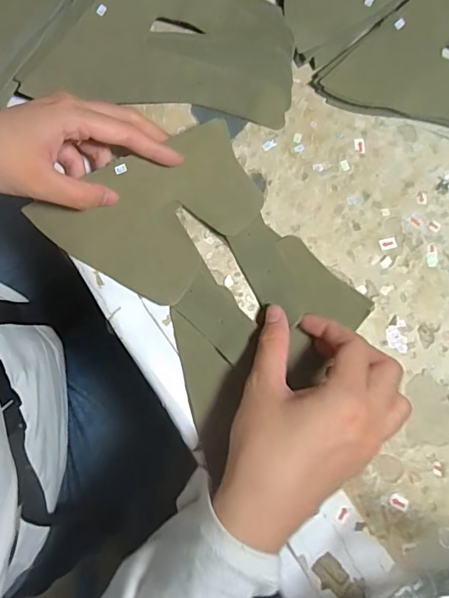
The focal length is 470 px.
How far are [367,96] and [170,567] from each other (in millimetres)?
324

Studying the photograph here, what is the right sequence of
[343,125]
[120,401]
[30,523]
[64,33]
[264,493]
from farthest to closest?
[120,401], [30,523], [343,125], [64,33], [264,493]

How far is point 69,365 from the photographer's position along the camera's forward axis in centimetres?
48.8

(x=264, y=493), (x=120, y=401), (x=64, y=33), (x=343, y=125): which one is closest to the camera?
(x=264, y=493)

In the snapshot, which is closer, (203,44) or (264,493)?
(264,493)

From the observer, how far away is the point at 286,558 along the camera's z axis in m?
0.331

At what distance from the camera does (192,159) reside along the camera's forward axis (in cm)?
31.4

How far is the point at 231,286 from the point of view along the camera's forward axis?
0.330 m

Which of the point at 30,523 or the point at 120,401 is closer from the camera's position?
the point at 30,523

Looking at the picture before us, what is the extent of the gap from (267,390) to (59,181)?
169 mm

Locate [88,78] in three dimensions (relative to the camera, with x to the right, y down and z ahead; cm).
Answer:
(-9.9, -16.1, 30.5)

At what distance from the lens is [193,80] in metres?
0.323

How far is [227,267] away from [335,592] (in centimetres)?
19.7

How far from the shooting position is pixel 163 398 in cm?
32.0

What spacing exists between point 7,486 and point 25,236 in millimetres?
255

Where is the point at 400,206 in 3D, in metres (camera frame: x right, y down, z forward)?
(0.122, -0.072, 0.355)

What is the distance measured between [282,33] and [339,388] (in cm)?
24.4

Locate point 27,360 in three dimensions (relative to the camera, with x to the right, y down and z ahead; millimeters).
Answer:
(-164, 46, 386)

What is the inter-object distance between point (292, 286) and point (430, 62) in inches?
8.05

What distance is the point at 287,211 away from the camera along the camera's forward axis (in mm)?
341

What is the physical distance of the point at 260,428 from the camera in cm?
27.4

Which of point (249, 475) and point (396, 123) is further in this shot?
point (396, 123)

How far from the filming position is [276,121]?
34.0 cm
